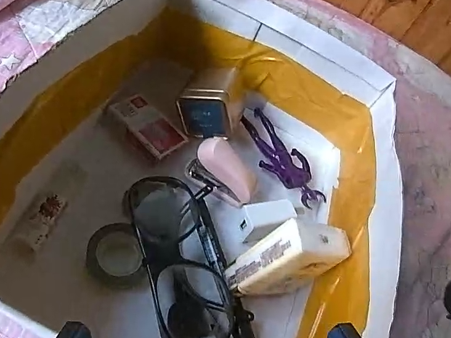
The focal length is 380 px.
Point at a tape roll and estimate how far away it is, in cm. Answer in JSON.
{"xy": [114, 260], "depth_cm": 26.3}
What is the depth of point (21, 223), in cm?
25.0
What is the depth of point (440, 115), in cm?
54.4
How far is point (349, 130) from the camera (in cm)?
34.9
